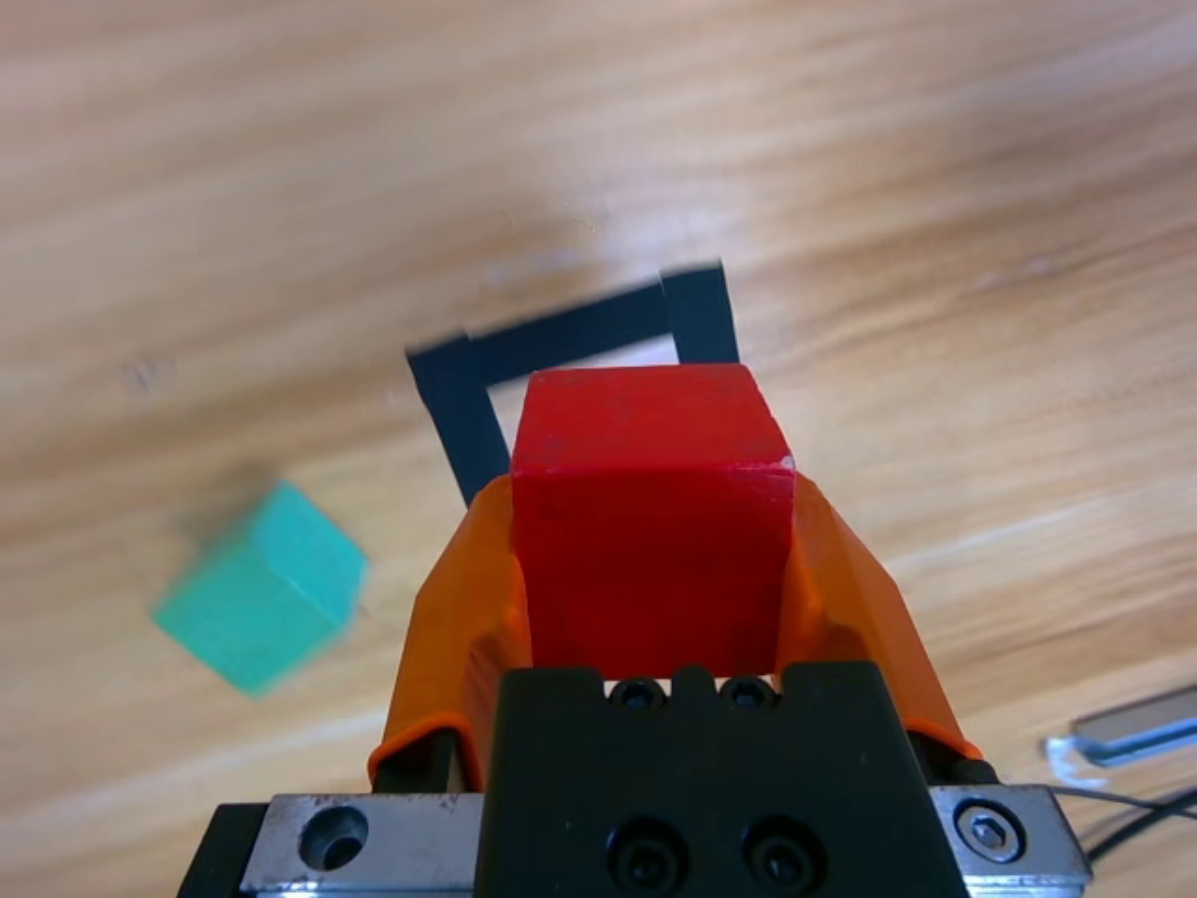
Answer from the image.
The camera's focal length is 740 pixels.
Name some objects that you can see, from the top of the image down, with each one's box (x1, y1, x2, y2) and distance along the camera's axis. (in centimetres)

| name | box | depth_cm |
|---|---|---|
| black tape square | [408, 266, 739, 503] | 23.4 |
| teal cube | [153, 483, 367, 694] | 20.9 |
| metal bar | [1074, 687, 1197, 767] | 32.1 |

